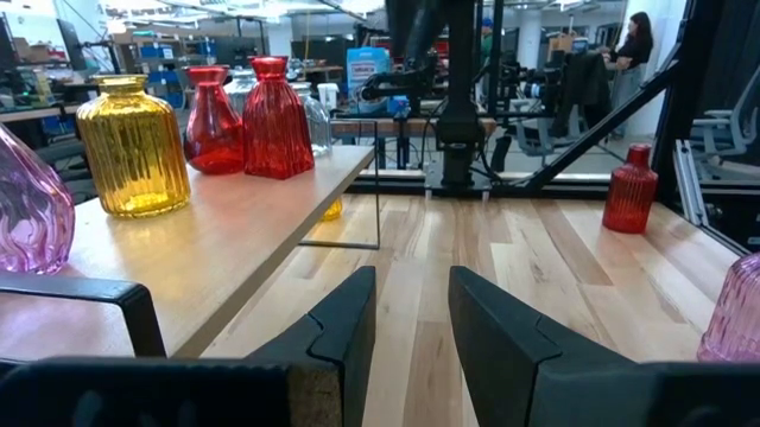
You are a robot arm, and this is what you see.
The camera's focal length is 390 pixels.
**how far is the hand from the red vase at [278, 155] at the finger tips
Answer in mm. Number only.**
286

**Is it a move to the right to line the TCP up with the yellow vase at [125, 120]?**
no

**How much more forward travel do the fingers need to be level with the ribbed pink vase at [36, 199]? Answer in mm. Number only.**
83

